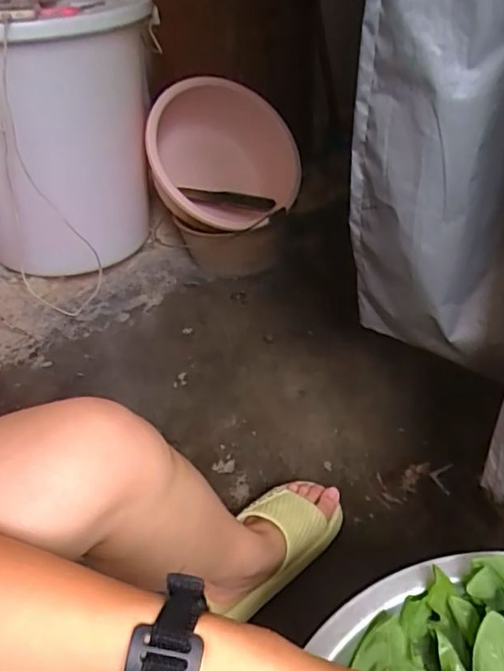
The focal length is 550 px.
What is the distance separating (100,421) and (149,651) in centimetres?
14.3

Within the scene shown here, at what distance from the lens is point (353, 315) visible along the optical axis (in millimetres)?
1043

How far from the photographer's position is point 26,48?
859 millimetres

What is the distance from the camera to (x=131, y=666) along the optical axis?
27.0 cm

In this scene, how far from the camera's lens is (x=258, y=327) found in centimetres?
107.1

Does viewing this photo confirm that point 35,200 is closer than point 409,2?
No

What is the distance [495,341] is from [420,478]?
0.953 feet

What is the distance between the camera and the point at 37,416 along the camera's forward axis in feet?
1.179

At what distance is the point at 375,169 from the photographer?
52.4 cm

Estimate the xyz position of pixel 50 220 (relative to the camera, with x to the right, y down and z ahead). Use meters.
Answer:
(-0.352, -0.201, 0.964)

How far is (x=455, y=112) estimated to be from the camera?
46.5 cm

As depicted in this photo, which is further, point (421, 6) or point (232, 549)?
point (232, 549)

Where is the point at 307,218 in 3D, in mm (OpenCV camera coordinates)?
(135, -288, 1356)

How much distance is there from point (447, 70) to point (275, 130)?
28.92 inches

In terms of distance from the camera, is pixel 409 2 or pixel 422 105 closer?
pixel 409 2

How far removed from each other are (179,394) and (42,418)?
61.2 centimetres

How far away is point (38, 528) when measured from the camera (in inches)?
13.18

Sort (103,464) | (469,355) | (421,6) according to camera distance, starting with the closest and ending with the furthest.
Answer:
1. (103,464)
2. (421,6)
3. (469,355)

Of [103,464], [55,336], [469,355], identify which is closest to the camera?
[103,464]

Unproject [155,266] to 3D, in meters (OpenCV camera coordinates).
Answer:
(-0.223, -0.160, 1.274)

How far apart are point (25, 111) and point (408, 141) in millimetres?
713

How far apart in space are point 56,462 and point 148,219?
3.350 ft

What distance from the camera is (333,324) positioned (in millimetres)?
1044
